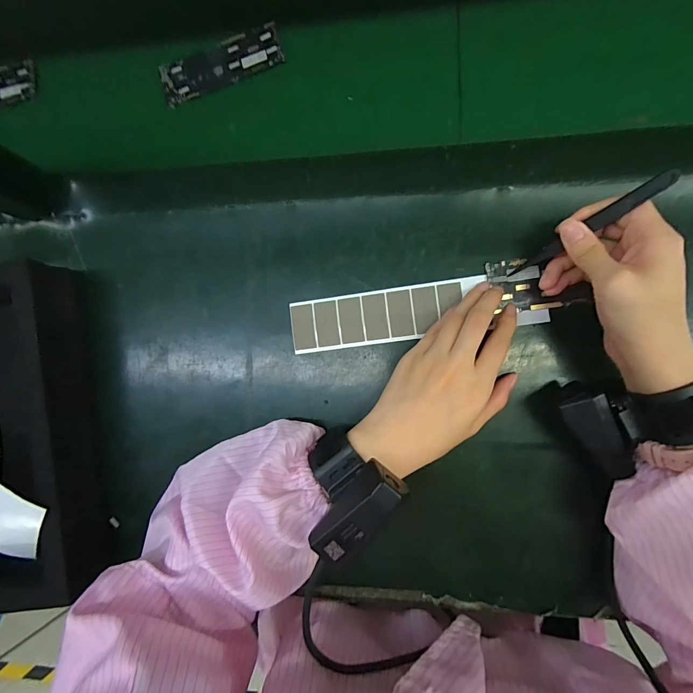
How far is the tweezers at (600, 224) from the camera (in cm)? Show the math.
Opposite edges: (509, 277), (679, 171)
True size across the view ≈ 14.4 cm
Size in the image = √((679 - 509)² + (277 - 171)²) = 200 px
Focal length ≈ 360 px
Depth = focal length · true size / size in the image = 360 · 14.4 / 200 = 25.9 cm
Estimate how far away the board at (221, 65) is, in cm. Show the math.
Opposite edges: (162, 88), (279, 41)
True size across the view ≈ 12.2 cm
Size in the image = √((279 - 162)² + (88 - 41)²) = 126 px
Depth = focal length · true size / size in the image = 360 · 12.2 / 126 = 34.9 cm
